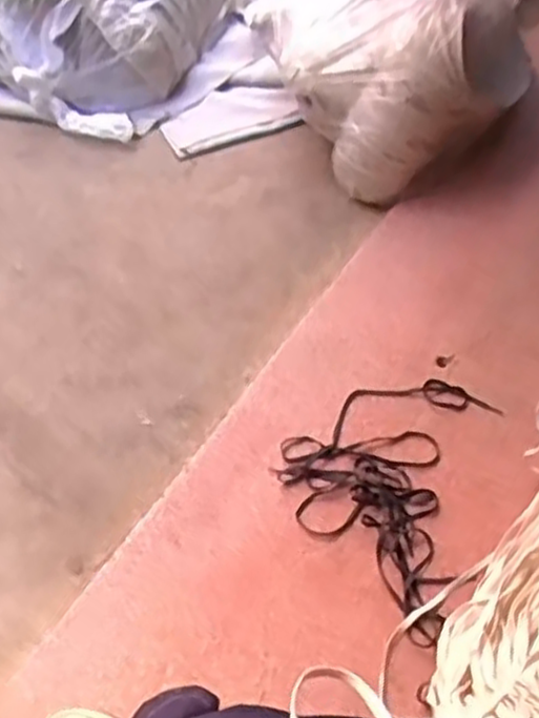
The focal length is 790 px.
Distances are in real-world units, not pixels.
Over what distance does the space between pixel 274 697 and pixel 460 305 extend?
0.655m

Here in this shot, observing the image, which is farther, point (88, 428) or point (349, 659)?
point (88, 428)

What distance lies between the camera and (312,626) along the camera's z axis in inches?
36.46

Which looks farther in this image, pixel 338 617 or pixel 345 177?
pixel 345 177

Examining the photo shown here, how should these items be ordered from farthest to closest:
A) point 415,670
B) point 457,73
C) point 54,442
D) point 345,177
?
point 345,177 > point 457,73 > point 54,442 > point 415,670

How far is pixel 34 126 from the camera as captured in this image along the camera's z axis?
1.605m

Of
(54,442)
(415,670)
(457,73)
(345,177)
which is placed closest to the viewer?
(415,670)

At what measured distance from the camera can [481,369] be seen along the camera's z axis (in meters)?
1.125

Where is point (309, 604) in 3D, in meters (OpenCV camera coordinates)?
(0.048, 0.300, 0.940)

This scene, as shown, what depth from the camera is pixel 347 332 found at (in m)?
1.198

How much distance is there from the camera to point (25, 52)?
1.587 metres

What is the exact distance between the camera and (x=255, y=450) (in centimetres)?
106.8

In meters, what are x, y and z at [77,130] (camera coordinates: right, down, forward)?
(-0.361, -0.428, 1.566)

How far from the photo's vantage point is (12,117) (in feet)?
5.292

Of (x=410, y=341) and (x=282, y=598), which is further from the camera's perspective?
(x=410, y=341)

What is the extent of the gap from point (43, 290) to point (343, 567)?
676 millimetres

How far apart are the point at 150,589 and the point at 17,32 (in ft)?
3.741

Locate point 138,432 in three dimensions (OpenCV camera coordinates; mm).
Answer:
(-182, 104, 1108)

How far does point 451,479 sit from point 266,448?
25.2 cm

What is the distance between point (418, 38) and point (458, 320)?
0.463 m

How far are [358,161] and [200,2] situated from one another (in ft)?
1.986

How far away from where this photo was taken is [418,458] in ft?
3.431

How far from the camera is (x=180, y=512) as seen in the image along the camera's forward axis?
101.3cm
